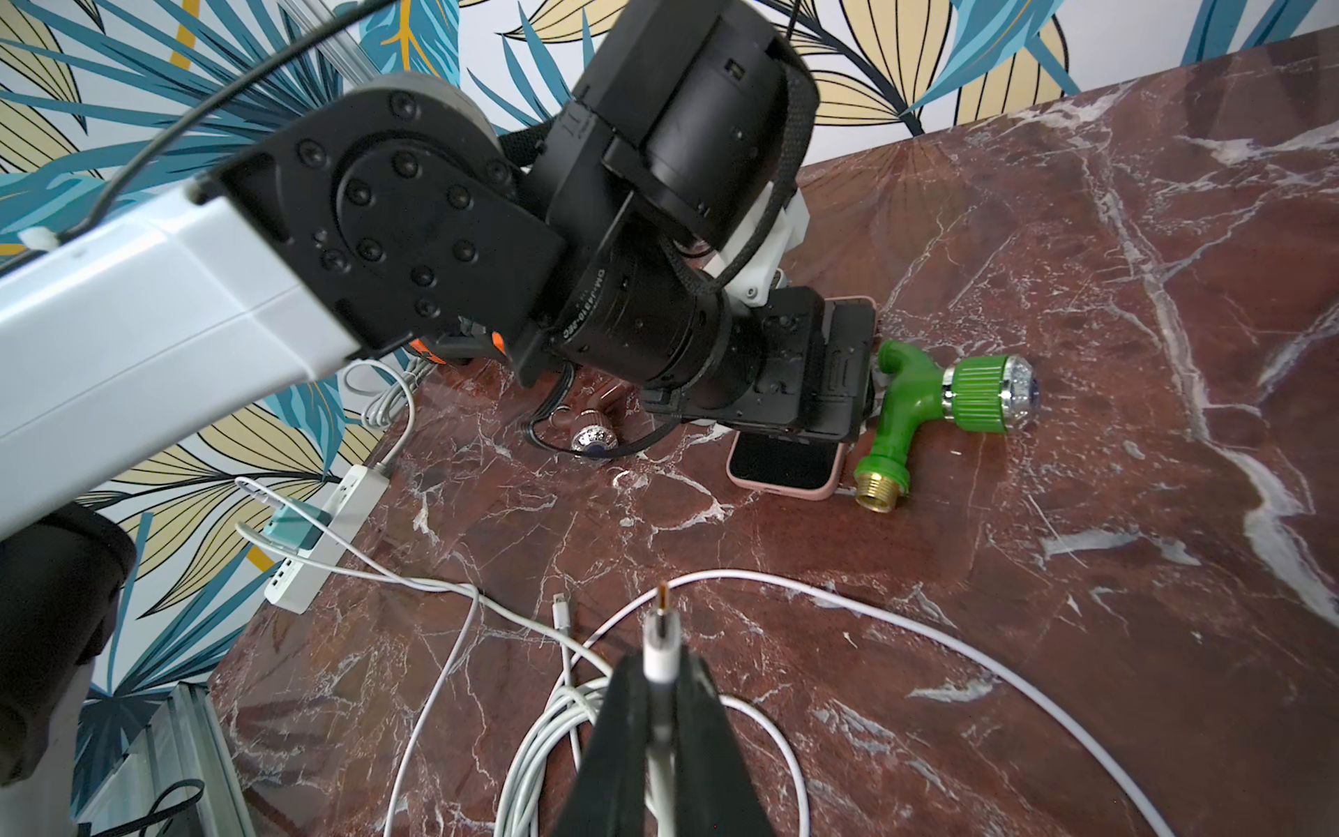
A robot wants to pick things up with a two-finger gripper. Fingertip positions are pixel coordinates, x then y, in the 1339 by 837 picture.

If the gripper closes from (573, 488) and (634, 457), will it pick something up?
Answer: No

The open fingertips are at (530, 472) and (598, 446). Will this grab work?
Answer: No

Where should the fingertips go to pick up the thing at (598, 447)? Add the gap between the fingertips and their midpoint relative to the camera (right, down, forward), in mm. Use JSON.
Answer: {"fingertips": [[607, 474], [614, 414]], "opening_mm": 60, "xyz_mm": [-40, 24, 400]}

